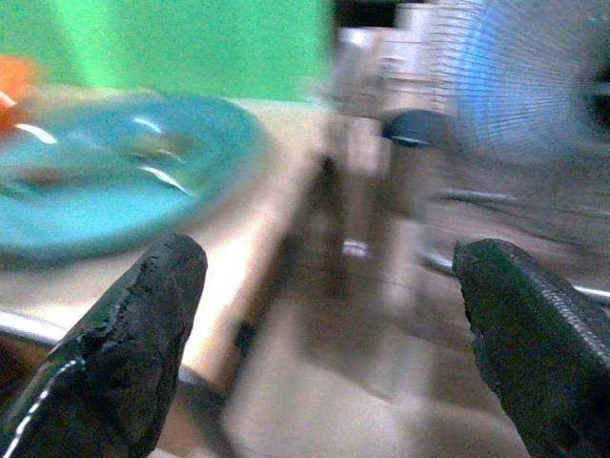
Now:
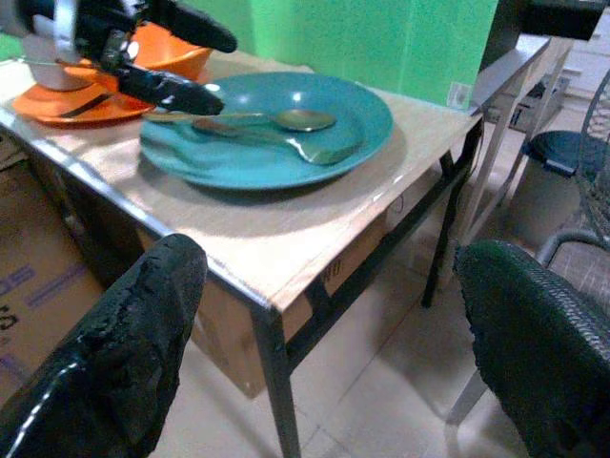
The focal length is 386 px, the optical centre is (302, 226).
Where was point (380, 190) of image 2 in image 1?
[262, 199]
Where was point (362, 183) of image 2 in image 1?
[241, 197]
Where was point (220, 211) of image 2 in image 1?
[81, 271]
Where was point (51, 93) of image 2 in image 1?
out of view
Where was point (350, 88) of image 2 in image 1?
[202, 101]
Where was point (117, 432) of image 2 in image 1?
on the gripper
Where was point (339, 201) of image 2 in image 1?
[221, 222]
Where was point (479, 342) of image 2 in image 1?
on the gripper
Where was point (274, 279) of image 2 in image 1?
hidden
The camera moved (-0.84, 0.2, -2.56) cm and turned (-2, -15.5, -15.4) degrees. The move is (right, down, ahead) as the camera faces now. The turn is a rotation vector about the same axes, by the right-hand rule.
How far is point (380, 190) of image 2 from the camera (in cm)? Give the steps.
Same point in image 1: (262, 199)
Lens distortion: small
Corrected for the turn = (262, 199) rotated by (2, 15.5, 15.4) degrees = (377, 189)
Disparity in x = 377 - 380 = -3 px, too small to triangulate
Depth by eye ≈ 31.7 cm
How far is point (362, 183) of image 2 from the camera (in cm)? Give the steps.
Same point in image 1: (241, 197)
Lens distortion: small
Corrected for the turn = (241, 197) rotated by (2, 15.5, 15.4) degrees = (357, 182)
Disparity in x = 357 - 362 = -5 px, too small to triangulate
Depth by eye ≈ 32.4 cm
